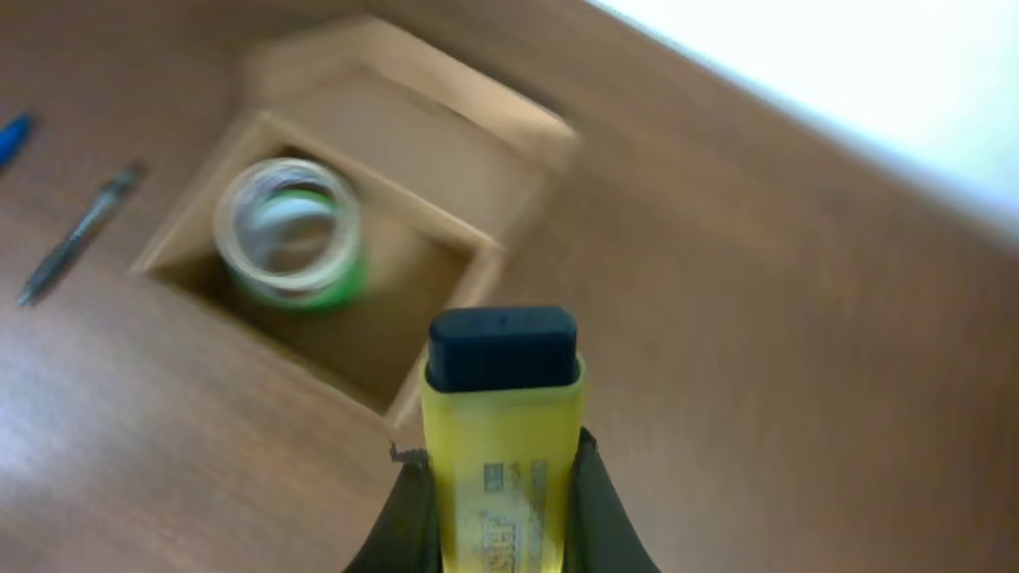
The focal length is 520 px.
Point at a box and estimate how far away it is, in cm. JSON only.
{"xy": [451, 152], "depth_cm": 45.3}
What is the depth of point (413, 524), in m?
0.07
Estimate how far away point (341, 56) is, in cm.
46.3
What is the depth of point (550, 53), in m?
0.47
